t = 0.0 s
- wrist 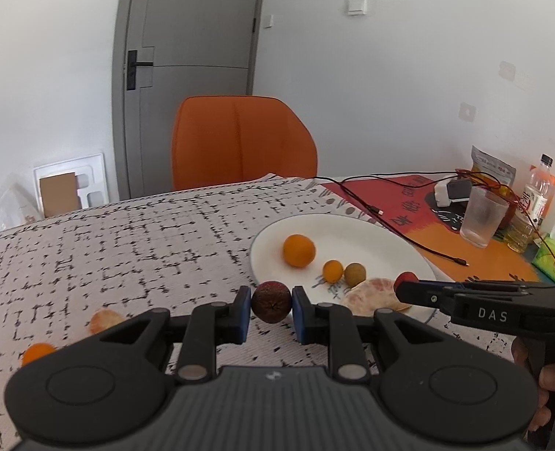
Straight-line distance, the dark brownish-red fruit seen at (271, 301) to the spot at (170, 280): 6.8 inches.
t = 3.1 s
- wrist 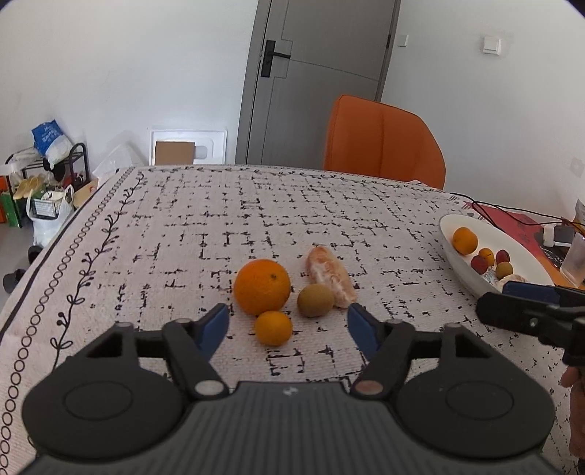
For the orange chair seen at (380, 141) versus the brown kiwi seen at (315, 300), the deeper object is the orange chair.
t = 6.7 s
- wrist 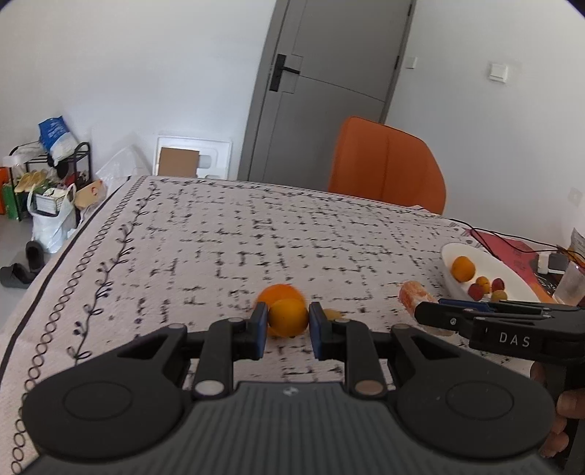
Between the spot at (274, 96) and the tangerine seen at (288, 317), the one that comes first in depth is the tangerine seen at (288, 317).
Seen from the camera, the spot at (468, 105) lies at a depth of 38.1 inches.
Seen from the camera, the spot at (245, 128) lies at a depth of 59.5 inches.
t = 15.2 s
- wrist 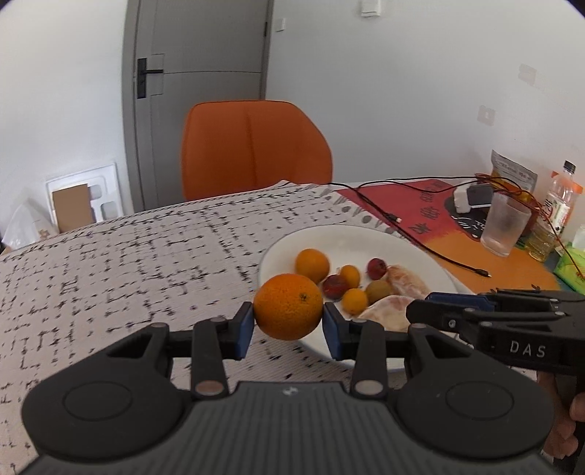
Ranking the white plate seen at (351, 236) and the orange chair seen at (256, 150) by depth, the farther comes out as the orange chair.
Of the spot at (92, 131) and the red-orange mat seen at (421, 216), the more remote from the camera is the spot at (92, 131).
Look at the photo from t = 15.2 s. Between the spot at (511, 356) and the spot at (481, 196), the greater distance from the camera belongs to the spot at (481, 196).
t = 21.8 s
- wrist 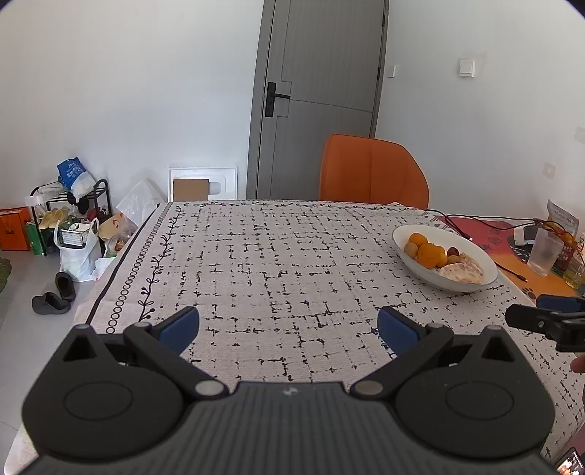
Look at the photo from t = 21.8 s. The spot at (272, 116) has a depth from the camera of 64.1 inches.
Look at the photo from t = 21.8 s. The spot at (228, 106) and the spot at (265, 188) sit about 24.5 inches from each other.
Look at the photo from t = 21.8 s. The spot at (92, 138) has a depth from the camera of 55.0 inches.
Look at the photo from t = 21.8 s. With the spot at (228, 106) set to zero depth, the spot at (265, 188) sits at 11.9 inches.
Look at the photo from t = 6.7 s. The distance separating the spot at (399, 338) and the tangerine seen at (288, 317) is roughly 2.5 inches.
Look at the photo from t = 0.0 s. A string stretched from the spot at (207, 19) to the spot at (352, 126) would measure 43.5 inches.
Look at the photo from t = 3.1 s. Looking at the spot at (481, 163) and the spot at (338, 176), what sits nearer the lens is the spot at (338, 176).
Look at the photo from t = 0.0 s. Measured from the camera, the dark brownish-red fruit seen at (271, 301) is 5.3 inches away.
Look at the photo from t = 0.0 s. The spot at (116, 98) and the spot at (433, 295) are 64.0 inches apart.
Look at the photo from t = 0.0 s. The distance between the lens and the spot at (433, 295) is 6.7 inches.
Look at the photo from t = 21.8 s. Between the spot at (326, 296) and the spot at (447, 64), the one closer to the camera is the spot at (326, 296).
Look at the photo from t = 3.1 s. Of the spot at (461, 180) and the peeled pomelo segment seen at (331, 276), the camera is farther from the spot at (461, 180).
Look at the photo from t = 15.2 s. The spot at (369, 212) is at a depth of 18.8 inches.
